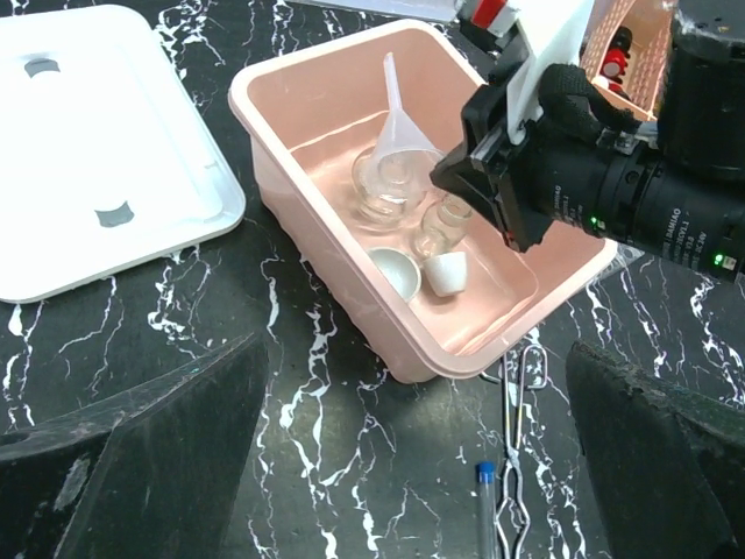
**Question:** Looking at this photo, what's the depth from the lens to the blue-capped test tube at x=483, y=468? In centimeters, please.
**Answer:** 45.1 cm

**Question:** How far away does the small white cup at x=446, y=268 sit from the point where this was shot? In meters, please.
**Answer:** 0.490 m

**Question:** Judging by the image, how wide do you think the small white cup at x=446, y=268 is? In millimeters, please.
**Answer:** 41 mm

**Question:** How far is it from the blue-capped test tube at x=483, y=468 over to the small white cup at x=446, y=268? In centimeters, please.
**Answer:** 18.8 cm

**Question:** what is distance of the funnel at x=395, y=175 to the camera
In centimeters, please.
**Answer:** 48.0 cm

